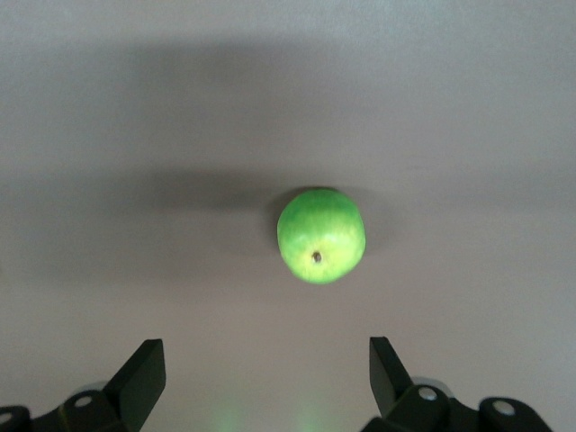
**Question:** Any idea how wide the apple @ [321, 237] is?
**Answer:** 78 millimetres.

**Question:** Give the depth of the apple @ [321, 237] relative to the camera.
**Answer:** 289 millimetres.

